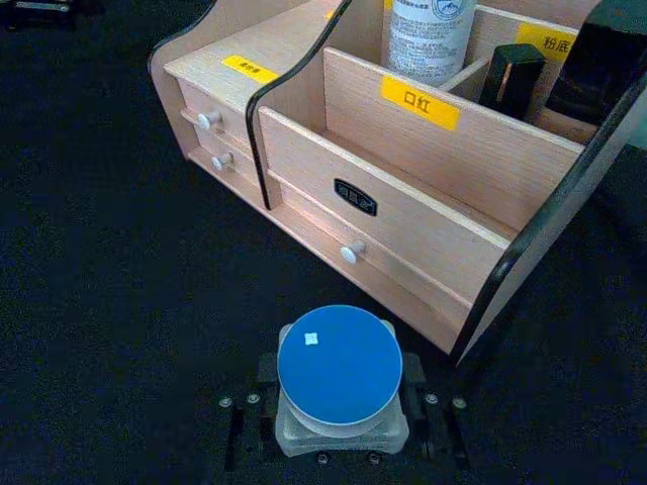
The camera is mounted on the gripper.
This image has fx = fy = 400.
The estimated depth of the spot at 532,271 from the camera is 25.5 cm.
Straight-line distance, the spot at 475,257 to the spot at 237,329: 14.7 cm.
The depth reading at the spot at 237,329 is 24.5 cm.
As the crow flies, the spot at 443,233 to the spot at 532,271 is 11.2 cm.
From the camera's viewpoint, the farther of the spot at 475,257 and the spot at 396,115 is the spot at 396,115.
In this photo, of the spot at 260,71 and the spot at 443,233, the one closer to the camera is the spot at 443,233.
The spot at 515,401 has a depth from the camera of 20.7 cm.
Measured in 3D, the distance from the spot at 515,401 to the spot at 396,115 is 17.1 cm.
